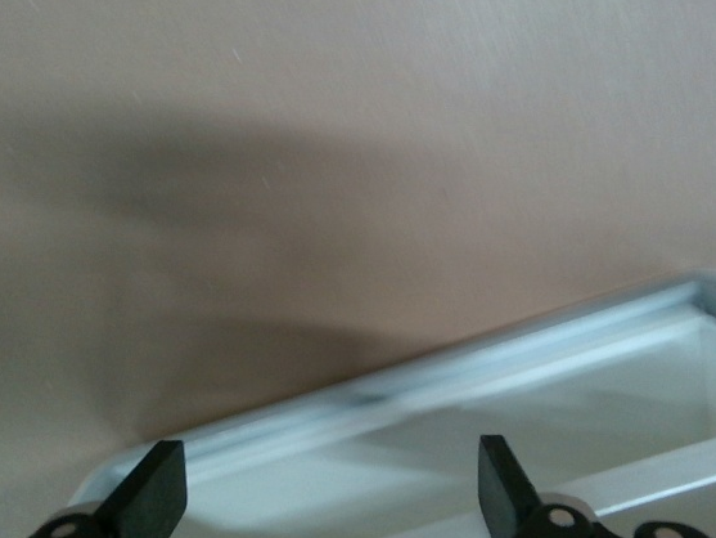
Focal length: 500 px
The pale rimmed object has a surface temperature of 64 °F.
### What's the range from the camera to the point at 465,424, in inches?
8.5 in

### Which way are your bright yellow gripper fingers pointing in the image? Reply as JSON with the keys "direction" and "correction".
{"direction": "up", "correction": "The gripper fingers are black, not bright yellow."}

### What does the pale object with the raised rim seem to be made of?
Possibly smooth plastic

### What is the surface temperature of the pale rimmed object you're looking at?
64 °F

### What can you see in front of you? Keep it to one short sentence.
I see a pale, rimmed tray-like object against a brownish surface, with my two dark gripper fingers at the bottom.

